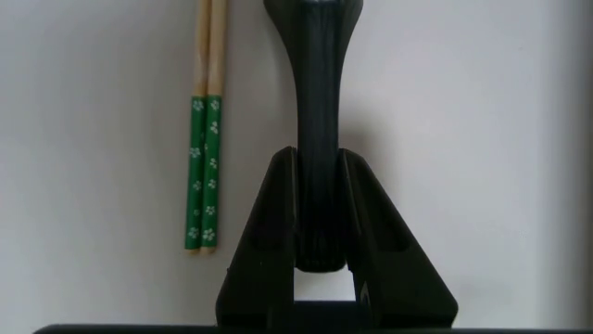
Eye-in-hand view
depth to the surface at (209,297): 15.1 cm
depth reading for the surface at (460,293): 15.0 cm
the surface at (453,109) observed depth: 14.8 cm
the surface at (469,87) distance from the surface at (251,186): 11.9 cm
camera-to-surface at (224,262) distance: 15.2 cm
